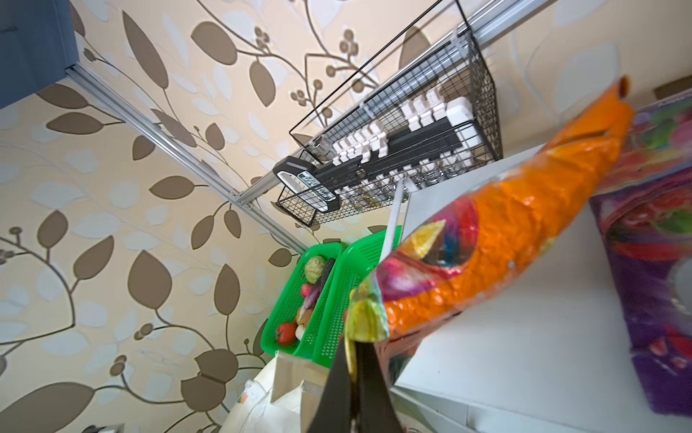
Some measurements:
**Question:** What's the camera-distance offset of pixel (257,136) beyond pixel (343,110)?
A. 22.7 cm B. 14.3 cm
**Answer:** B

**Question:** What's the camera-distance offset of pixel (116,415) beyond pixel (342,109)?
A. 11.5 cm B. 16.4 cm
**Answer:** A

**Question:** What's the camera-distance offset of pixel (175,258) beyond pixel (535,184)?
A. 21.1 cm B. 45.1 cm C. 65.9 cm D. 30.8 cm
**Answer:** C

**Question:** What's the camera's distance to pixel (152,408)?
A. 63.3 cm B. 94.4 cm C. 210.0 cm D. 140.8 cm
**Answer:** A

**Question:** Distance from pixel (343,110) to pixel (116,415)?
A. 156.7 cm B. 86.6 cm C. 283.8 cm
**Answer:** B

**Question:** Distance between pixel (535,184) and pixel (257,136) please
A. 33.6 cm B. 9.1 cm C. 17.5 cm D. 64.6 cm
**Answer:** D

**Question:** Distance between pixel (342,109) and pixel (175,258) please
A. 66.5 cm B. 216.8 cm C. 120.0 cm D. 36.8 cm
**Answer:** A

